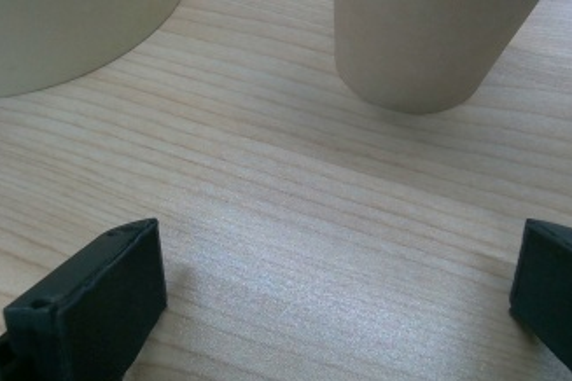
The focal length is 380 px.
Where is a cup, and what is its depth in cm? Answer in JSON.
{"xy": [418, 48], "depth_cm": 10.1}
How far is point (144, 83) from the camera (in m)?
0.134
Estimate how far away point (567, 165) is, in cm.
11.8
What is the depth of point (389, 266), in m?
0.104
